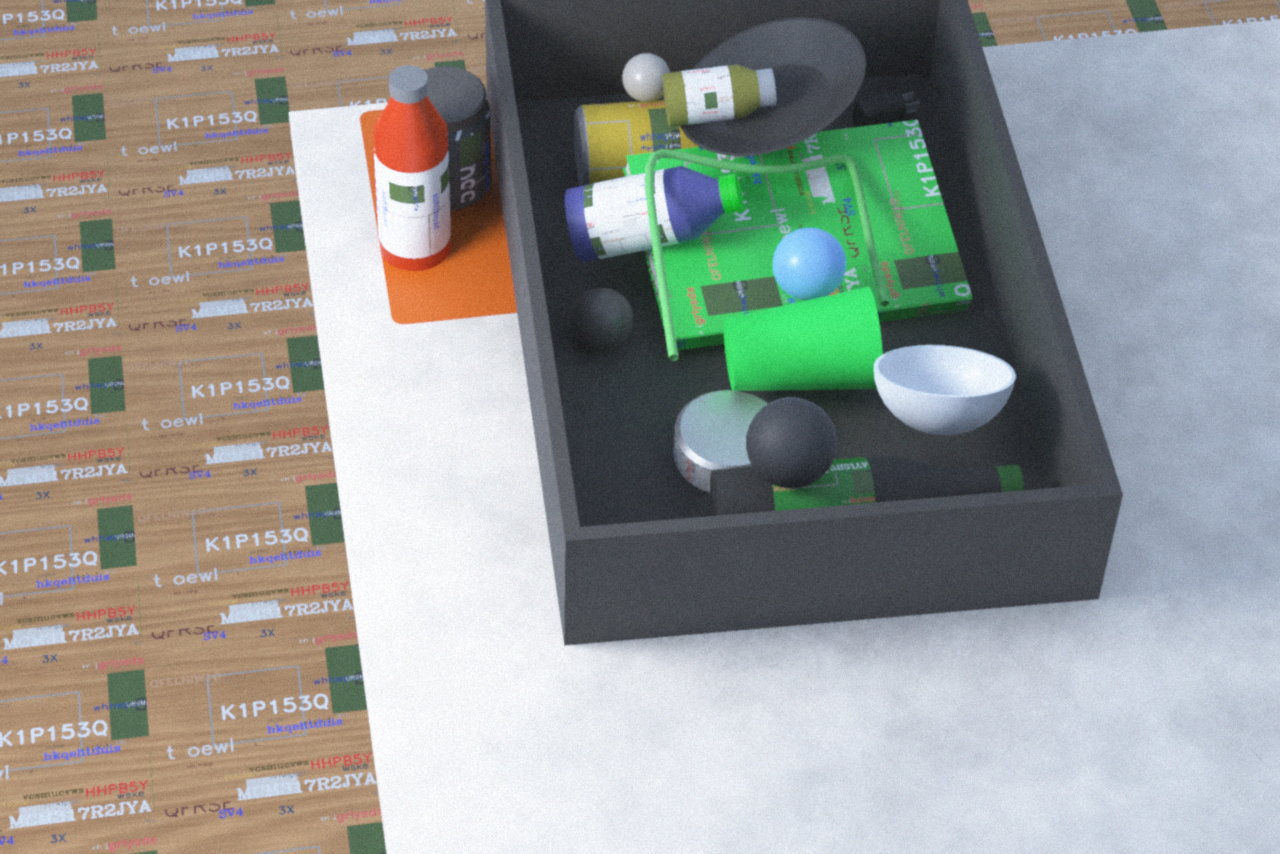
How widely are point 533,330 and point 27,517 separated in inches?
50.10

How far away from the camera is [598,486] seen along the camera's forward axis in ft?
7.31

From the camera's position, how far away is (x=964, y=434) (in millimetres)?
2273

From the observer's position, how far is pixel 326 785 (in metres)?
3.06

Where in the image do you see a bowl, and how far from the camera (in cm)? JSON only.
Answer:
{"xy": [943, 387], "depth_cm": 224.0}

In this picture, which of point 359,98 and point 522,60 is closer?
point 522,60

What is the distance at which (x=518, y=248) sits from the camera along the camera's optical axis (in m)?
2.28

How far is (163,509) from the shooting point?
3301mm

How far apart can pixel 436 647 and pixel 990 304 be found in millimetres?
560

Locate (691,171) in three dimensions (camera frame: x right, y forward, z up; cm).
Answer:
(4.1, 230.0, 20.1)

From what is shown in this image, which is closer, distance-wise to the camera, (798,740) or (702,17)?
(798,740)

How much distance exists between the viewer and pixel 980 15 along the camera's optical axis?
3.91 meters

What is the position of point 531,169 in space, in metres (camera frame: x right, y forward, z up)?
(-0.091, 2.459, 0.217)

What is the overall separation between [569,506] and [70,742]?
47.11 inches

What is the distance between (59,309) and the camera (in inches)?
138.01

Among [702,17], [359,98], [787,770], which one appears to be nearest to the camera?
[787,770]

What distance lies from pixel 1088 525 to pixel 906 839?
26.8 centimetres

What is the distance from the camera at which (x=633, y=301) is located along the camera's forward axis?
2359mm
